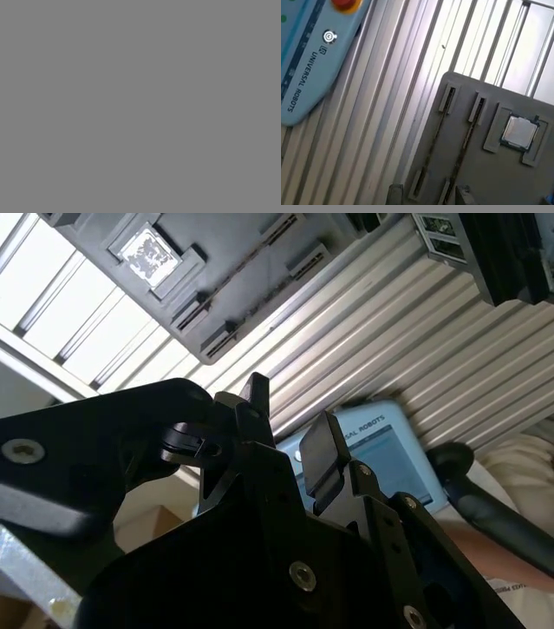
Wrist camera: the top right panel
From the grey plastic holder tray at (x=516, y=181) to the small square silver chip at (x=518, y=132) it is 6.1 cm.
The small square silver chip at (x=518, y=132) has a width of 3.4 cm.
